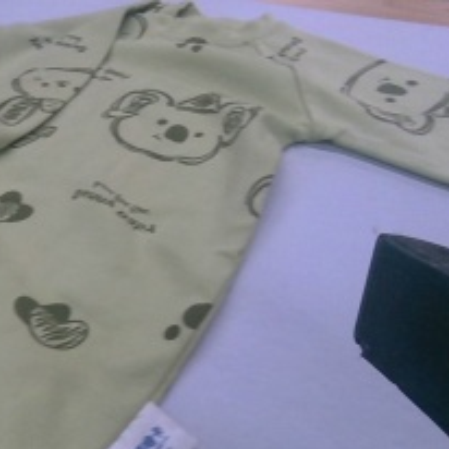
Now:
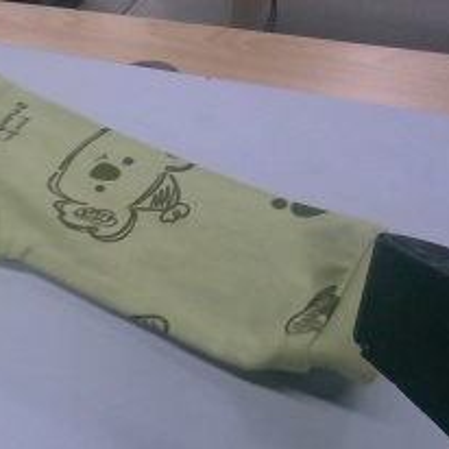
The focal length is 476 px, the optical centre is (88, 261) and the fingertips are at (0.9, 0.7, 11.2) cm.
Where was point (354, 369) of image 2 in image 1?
out of view
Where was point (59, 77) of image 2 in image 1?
[322, 24]
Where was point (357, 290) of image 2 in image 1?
out of view
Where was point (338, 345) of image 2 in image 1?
out of view
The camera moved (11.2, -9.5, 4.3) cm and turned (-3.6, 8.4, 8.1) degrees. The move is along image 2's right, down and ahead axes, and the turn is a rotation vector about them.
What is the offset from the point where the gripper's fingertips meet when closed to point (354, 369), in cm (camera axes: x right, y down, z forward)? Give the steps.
Match in image 1: out of view, so can't triangulate
Depth by eye ≈ 15.9 cm
Right of the camera = (x − centre x) × depth ÷ focal length = (354 − 88) × 15.9 ÷ 476 = 8.9 cm
Down from the camera = (y − centre y) × depth ÷ focal length = (369 − 261) × 15.9 ÷ 476 = 3.6 cm
From the fingertips = (right, down, depth) − fingertips = (8.9, 3.6, 15.9) − (0.9, 0.7, 11.2) = (8.0, 2.9, 4.7) cm
Would closing now pinch that exact spot? no
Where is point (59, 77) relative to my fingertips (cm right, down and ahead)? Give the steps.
Match in image 1: (322, 24)
Lens distortion: small
With the camera's turn undone = (322, 24) rotated by (3.6, -8.4, -8.1) degrees = (211, -26)
Disparity in x = 211 − 59 = 152 px
Pixels from centre = 211 − 88 = 123 px
Depth = (focal length × move right − pixels from centre × move ahead) ÷ disparity = (476 × 11.2 − 123 × 4.3) ÷ 152 = (5331.2 − 528.9) ÷ 152 = 4802.3 ÷ 152 = 31.6 cm
Right of the camera = (x − centre x) × depth ÷ focal length = (59 − 88) × 31.6 ÷ 476 = -1.9 cm
Down from the camera = (y − centre y) × depth ÷ focal length = (77 − 261) × 31.6 ÷ 476 = -12.2 cm
From the fingertips = (right, down, depth) − fingertips = (-1.9, -12.2, 31.6) − (0.9, 0.7, 11.2) = (-2.8, -12.9, 20.4) cm
Would closing now pinch that exact spot? no
